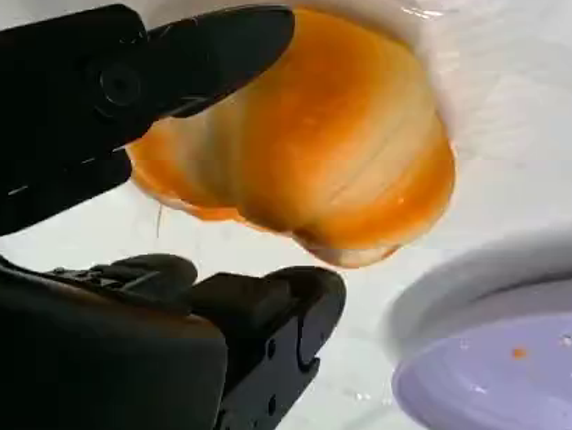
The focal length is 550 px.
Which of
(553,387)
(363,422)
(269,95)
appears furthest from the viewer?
(363,422)

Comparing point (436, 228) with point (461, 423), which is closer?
point (436, 228)

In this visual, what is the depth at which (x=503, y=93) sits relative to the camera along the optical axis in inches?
6.27

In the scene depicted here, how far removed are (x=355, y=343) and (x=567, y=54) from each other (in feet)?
0.658

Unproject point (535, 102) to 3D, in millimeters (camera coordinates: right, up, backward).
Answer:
(70, 32, -159)

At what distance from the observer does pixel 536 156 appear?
0.175 meters

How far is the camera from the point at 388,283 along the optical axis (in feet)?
0.820

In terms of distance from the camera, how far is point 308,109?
5.14 inches

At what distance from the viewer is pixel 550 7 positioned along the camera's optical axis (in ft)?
0.450

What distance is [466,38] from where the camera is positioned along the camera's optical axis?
14.8 centimetres

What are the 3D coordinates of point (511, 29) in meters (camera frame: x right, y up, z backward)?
(0.057, 0.047, -0.143)

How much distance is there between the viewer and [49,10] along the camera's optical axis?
165 mm

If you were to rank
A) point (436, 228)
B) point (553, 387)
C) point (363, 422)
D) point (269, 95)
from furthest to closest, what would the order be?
1. point (363, 422)
2. point (553, 387)
3. point (436, 228)
4. point (269, 95)

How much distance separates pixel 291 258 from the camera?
24.7 centimetres

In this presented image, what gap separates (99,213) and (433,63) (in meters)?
0.169

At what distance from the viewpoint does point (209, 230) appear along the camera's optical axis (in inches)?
9.64

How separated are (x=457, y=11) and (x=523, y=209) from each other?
8.1 cm

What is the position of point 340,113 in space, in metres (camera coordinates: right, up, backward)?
(0.013, 0.024, -0.131)

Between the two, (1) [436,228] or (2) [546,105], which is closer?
(2) [546,105]

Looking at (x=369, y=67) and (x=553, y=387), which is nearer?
(x=369, y=67)

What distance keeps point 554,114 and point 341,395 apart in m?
0.274

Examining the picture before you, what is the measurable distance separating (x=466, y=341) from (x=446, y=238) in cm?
7.6

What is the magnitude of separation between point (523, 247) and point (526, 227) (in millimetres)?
12
